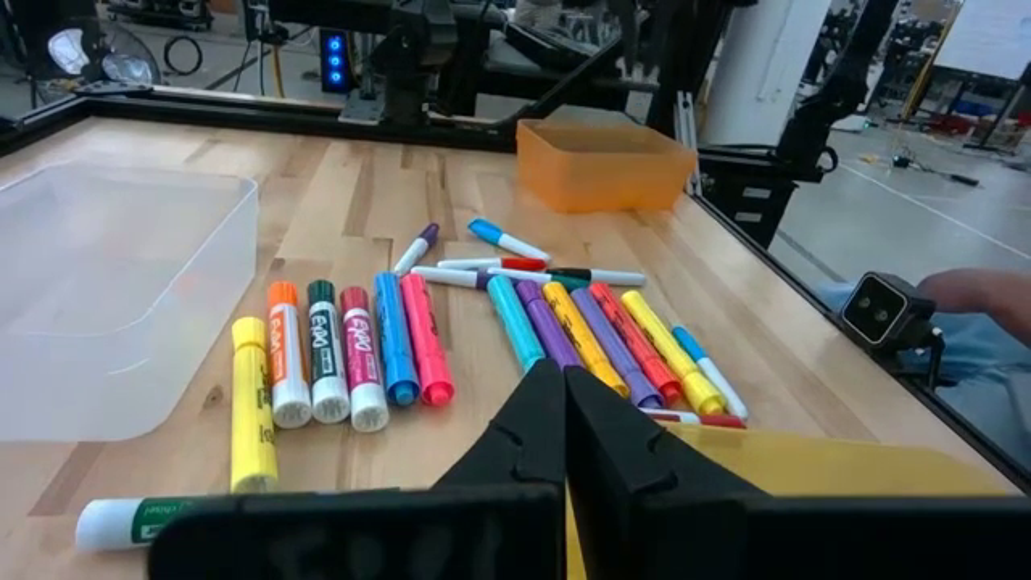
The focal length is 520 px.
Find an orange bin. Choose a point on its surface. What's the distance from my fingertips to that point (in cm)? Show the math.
Where the fingertips would meet: at (568, 385), depth ≈ 11.0 cm
Orange bin: at (614, 168), depth ≈ 56.9 cm
Ahead = object depth - fingertip depth = 56.9 - 11.0 = 45.9 cm
Right of the fingertips ≈ 9.3 cm
Down from the fingertips ≈ -15.6 cm
Straight-line distance = sqrt(ahead^2 + right^2 + down^2) = sqrt(45.9^2 + 9.3^2 + (-15.6)^2) = 49.4 cm
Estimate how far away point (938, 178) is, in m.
4.043
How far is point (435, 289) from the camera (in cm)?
40.3
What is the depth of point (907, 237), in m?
2.941
